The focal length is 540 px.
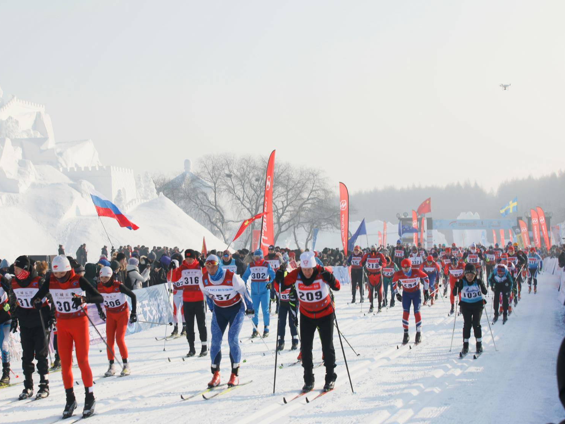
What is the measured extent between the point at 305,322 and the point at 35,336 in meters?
4.04

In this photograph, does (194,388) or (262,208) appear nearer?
(194,388)

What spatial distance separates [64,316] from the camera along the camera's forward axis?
6993 mm

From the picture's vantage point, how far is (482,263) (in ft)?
114

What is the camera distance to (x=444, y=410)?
268 inches

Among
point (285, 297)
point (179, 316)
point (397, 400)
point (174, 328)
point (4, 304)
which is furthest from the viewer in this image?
point (179, 316)

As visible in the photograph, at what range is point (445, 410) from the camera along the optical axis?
6819mm

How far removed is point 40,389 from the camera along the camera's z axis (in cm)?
803

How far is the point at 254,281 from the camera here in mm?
13047

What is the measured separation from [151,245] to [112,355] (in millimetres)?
33026

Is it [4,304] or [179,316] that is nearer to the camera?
[4,304]

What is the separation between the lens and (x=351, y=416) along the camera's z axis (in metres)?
6.57

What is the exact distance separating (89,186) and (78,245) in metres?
14.0

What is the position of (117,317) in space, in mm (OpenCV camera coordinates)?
(-2935, 1880, 9579)

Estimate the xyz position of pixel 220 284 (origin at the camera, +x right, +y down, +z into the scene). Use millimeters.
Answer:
(-954, 1128, 8313)

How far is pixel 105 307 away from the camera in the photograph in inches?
381

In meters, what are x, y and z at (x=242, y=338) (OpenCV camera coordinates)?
(-0.98, 3.10, 13.18)

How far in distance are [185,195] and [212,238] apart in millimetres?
15762

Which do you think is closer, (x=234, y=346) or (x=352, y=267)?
(x=234, y=346)

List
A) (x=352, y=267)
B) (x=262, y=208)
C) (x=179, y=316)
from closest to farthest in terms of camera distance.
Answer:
(x=179, y=316)
(x=352, y=267)
(x=262, y=208)

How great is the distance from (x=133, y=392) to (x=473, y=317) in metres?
6.78

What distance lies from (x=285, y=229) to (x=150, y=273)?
141 ft

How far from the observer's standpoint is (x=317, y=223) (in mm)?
61842
